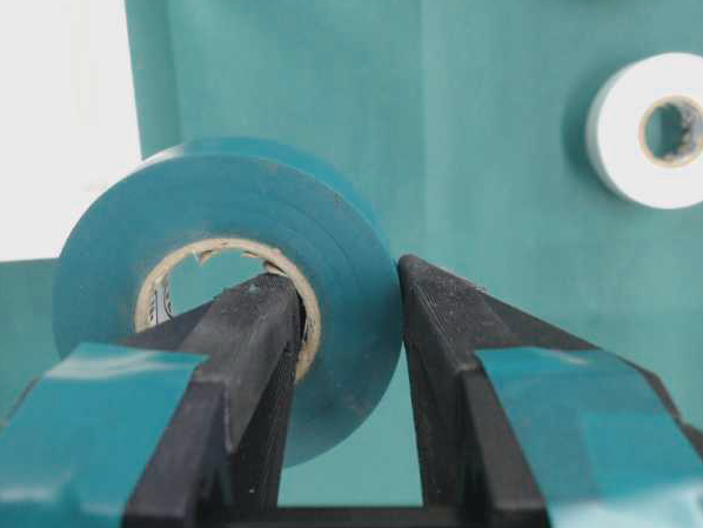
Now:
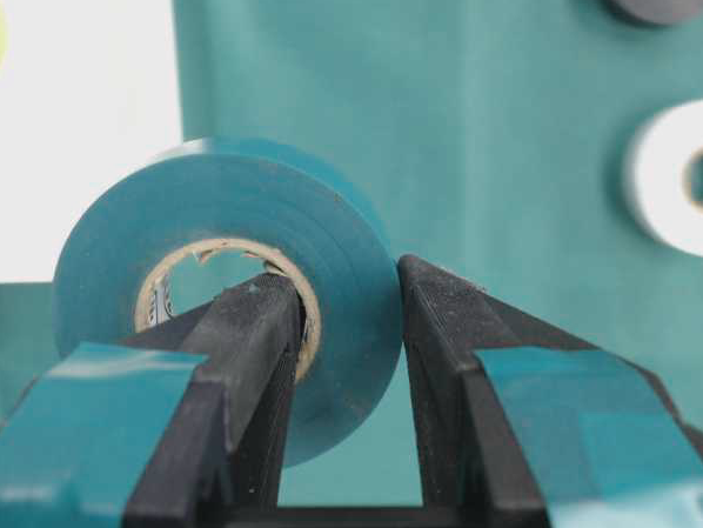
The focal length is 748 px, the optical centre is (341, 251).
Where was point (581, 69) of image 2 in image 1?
[540, 29]
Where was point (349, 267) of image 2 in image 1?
moved
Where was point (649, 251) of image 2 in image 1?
[614, 208]
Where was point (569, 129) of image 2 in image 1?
[530, 90]
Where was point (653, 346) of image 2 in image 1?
[621, 302]
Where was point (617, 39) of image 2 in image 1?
out of view
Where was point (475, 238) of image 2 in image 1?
[440, 202]
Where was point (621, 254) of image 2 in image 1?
[586, 213]
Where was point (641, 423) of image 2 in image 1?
on the gripper
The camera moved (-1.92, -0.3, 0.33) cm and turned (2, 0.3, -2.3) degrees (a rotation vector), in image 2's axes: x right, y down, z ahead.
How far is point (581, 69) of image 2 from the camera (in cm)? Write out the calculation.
Same point in image 1: (540, 29)
Lens distortion: small
With the camera's turn undone = (540, 29) rotated by (-2, -0.3, 2.3) degrees = (542, 65)
Disparity in x = 542 - 581 = -39 px
Pixels from centre = 542 - 341 = 201 px
Depth = (focal length * move right - pixels from centre * move ahead) / disparity = (748 * (-1.92) - 201 * 0.33) / (-39) = (-1436.16 - 66.33) / (-39) = -1502.49 / (-39) = 38.5 cm
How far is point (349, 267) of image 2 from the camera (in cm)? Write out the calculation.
Same point in image 1: it moved, so can't triangulate
Estimated depth ~ 14.6 cm
